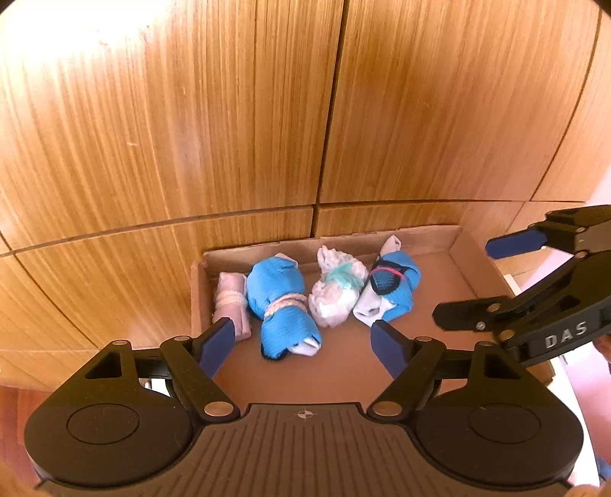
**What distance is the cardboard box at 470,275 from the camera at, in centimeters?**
The distance between the lens and the cardboard box at 470,275 is 31.6 cm.

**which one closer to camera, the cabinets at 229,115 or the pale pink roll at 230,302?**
The nearer to the camera, of the cabinets at 229,115 and the pale pink roll at 230,302, is the cabinets.

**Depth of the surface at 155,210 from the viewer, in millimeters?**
The surface at 155,210 has a depth from the camera of 227 mm.

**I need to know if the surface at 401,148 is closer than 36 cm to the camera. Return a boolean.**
True

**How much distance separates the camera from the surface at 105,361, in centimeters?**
The camera sees the surface at 105,361 at a depth of 7.1 cm.

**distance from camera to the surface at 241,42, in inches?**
The depth of the surface at 241,42 is 5.5 in.

